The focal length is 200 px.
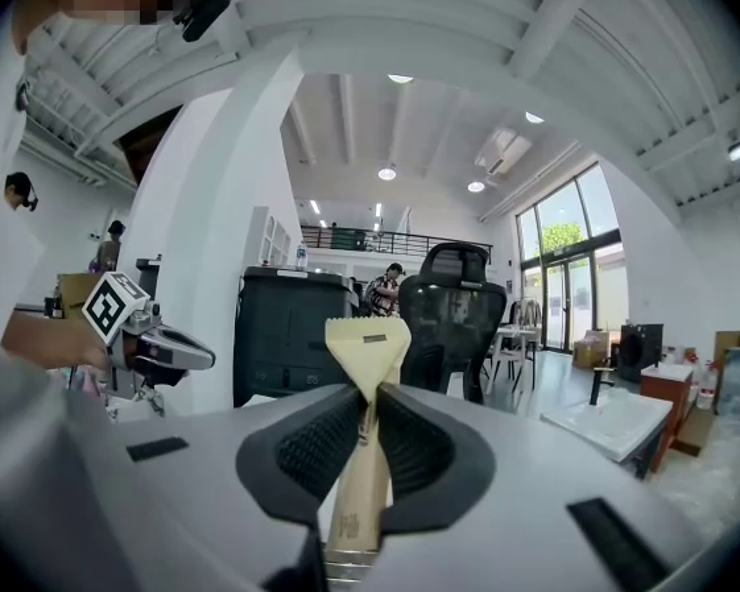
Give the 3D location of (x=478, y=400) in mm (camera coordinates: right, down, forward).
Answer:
(486, 475, 786)

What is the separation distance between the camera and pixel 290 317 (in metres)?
0.837

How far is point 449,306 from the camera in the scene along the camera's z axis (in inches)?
28.98

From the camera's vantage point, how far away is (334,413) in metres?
0.085

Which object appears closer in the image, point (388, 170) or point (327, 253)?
point (388, 170)

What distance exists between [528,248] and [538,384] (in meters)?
4.139

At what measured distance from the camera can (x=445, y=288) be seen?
0.727 metres

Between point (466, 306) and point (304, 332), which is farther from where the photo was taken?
point (304, 332)

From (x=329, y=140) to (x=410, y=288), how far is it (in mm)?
6100

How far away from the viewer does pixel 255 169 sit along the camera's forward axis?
2.324 ft

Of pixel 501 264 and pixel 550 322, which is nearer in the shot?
pixel 550 322

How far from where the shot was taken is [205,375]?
1.870 feet

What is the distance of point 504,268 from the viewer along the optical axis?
5415 millimetres

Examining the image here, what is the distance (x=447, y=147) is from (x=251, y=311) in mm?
5822

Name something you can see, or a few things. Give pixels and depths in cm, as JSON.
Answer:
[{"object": "wooden comb", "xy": [367, 340], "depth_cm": 10.9}]

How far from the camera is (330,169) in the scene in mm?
5552

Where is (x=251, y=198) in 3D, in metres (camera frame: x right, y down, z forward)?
(-0.522, -0.423, 0.735)

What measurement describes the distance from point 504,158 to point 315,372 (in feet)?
18.906
